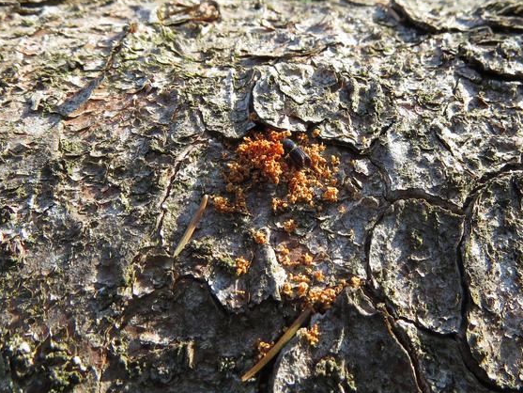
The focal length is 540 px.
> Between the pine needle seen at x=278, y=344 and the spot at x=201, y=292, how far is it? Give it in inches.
In the real scene, the spot at x=201, y=292 and the pine needle seen at x=278, y=344 are separated by 0.5 inches, point to point.
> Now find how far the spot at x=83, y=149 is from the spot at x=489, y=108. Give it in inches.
Going straight from the spot at x=489, y=108 to the spot at x=83, y=149 covers 2.8 inches.
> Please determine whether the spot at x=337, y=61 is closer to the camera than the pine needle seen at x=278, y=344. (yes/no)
No.
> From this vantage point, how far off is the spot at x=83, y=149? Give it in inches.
The camera depth at the spot at x=83, y=149 is 3.6 inches.
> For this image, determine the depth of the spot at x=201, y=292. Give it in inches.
The spot at x=201, y=292 lies at roughly 3.2 inches from the camera.
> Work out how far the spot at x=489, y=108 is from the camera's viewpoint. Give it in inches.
Relative to the camera, the spot at x=489, y=108 sits at a depth of 3.7 inches.
